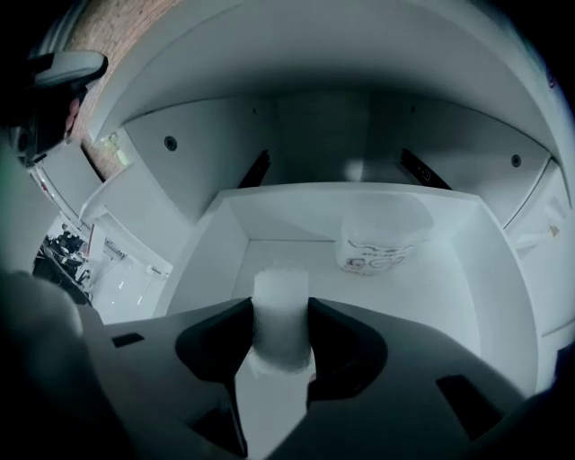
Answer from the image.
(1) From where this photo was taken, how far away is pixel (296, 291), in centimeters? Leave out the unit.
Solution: 9
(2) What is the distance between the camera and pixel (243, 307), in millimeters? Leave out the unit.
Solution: 78
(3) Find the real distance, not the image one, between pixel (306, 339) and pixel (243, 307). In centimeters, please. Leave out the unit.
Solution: 5
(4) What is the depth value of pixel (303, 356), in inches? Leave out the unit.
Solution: 3
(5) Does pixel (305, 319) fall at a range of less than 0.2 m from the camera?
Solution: Yes.
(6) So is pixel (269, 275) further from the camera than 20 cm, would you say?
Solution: No.
